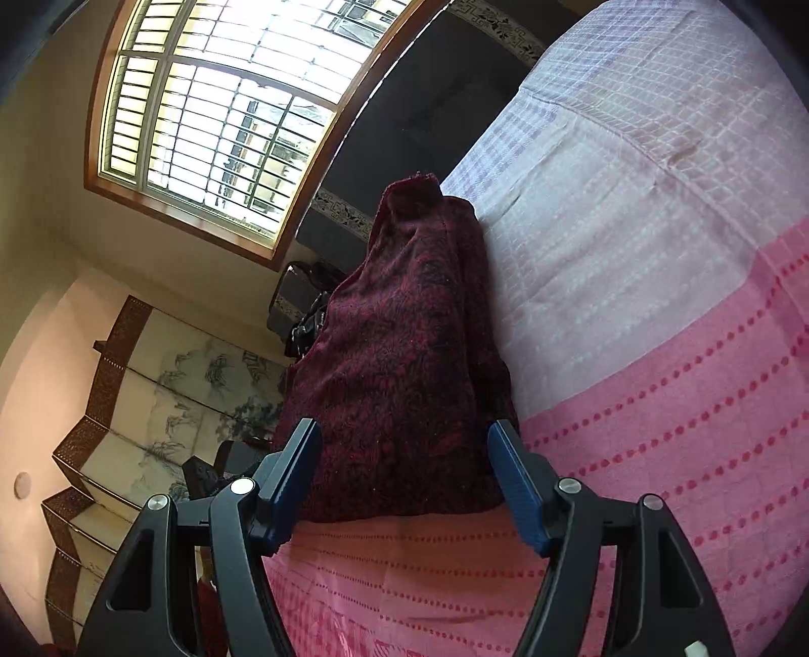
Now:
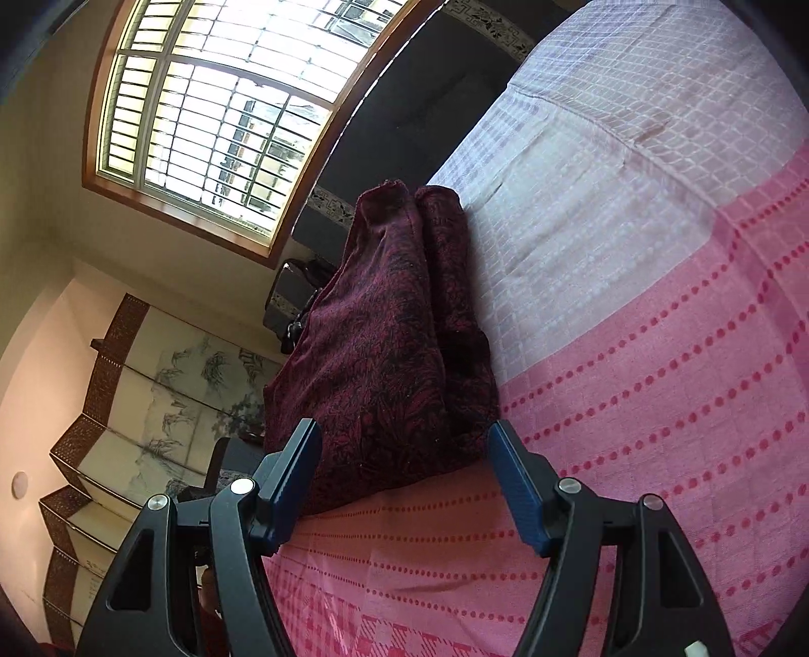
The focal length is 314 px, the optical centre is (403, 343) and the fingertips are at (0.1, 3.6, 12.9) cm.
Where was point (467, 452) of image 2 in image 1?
[492, 497]
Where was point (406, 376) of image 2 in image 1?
[435, 413]
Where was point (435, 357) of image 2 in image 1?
[468, 395]
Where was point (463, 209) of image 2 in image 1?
[479, 221]
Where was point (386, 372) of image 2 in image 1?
[411, 401]
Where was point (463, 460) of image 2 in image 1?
[484, 500]
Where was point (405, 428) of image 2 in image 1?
[428, 466]
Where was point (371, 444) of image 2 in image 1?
[389, 473]
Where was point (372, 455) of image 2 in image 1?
[388, 481]
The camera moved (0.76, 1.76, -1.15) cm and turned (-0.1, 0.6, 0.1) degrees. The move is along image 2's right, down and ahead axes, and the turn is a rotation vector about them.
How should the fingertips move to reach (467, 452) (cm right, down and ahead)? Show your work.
Same point in image 1: (492, 497)
Lens distortion: too large to triangulate
Estimated depth ≈ 14.4 cm
Right of the camera ≈ 3.1 cm
Down from the camera ≈ 5.3 cm
Offset = (right, down, depth) - fingertips = (3.1, 5.3, 14.4) - (0.1, 3.6, 12.9) = (3.0, 1.7, 1.5) cm
Between the fingers? no
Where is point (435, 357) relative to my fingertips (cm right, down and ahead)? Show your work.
Same point in image 1: (468, 395)
Lens distortion: small
Corrected for the turn = (468, 395) rotated by (0.1, -0.6, -0.1) degrees = (465, 394)
Disparity in y = 394 - 357 = 37 px
Pixels from centre = 394 - 343 = 51 px
Depth = (focal length × move down - pixels from centre × move ahead) / disparity = (314 × 1.76 - 51 × (-1.15)) / 37 = (552.64 - (-58.65)) / 37 = 611.29 / 37 = 16.5 cm
Right of the camera = (x - centre x) × depth / focal length = (435 - 403) × 16.5 / 314 = 1.7 cm
Down from the camera = (y - centre y) × depth / focal length = (357 - 343) × 16.5 / 314 = 0.7 cm
Offset = (right, down, depth) - fingertips = (1.7, 0.7, 16.5) - (0.1, 3.6, 12.9) = (1.6, -2.9, 3.6) cm
Between the fingers? no
